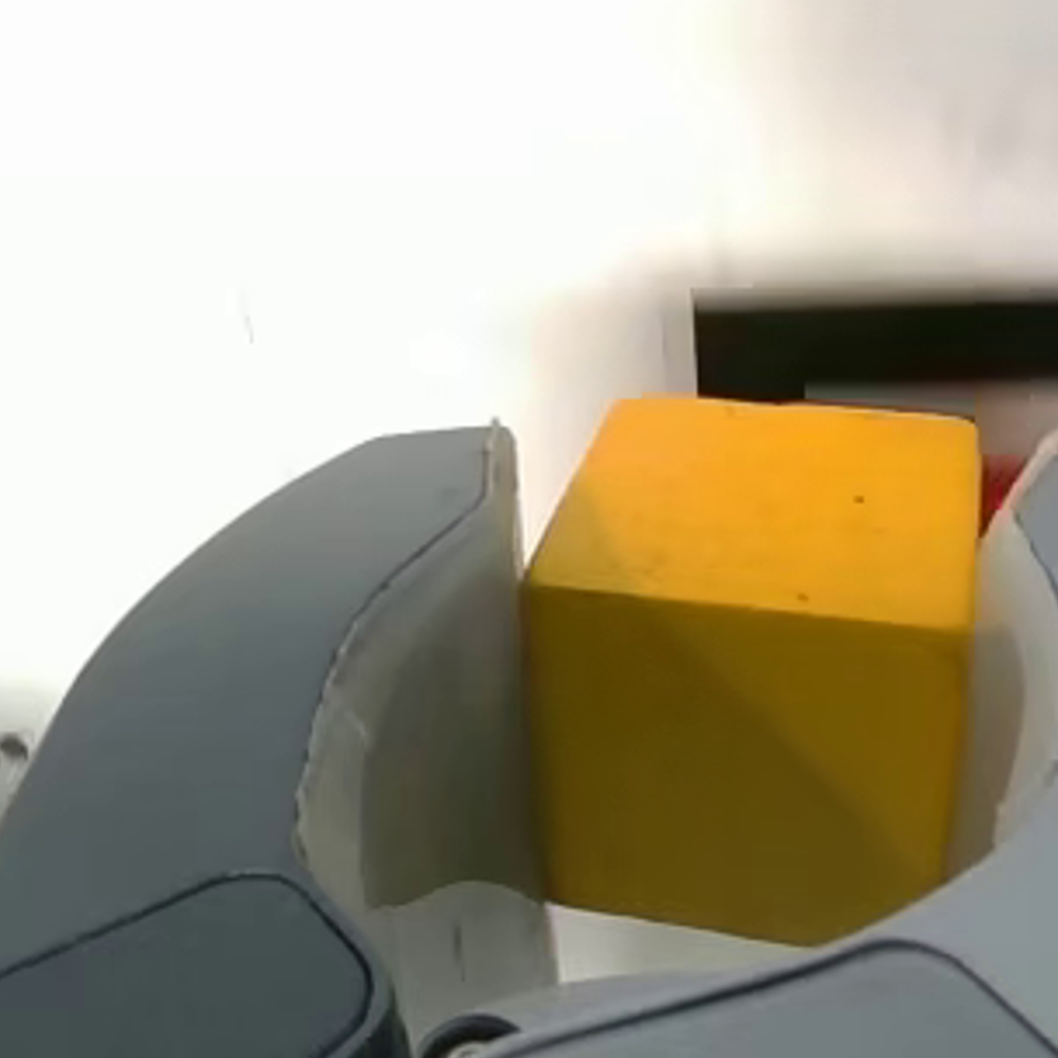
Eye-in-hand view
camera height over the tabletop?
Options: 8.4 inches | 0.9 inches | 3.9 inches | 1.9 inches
8.4 inches
